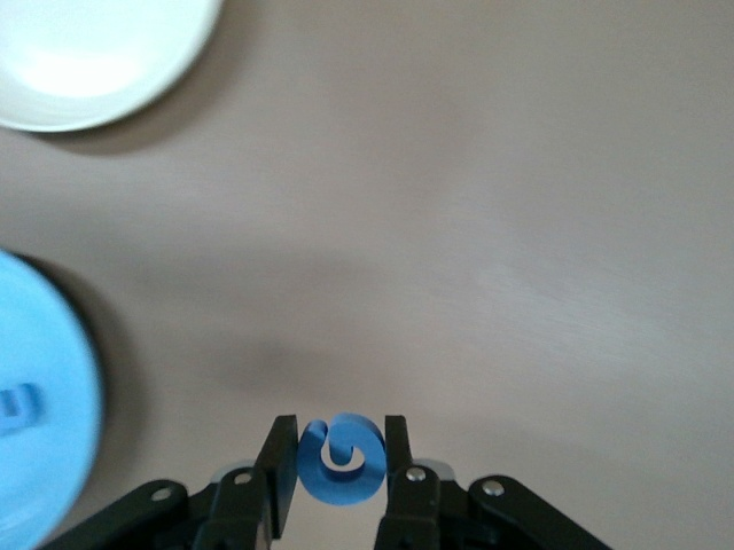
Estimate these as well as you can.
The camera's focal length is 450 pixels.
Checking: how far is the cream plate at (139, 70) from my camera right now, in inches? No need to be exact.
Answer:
That's 10 inches.
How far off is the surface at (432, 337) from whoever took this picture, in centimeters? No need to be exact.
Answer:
26 centimeters, roughly.
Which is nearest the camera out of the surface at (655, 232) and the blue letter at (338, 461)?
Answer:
It's the blue letter at (338, 461).
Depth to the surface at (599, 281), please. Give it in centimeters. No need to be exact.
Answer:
26 centimeters, roughly.
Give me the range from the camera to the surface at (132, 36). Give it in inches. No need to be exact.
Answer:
The camera is 10 inches from the surface at (132, 36).
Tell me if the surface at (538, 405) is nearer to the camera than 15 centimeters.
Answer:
no
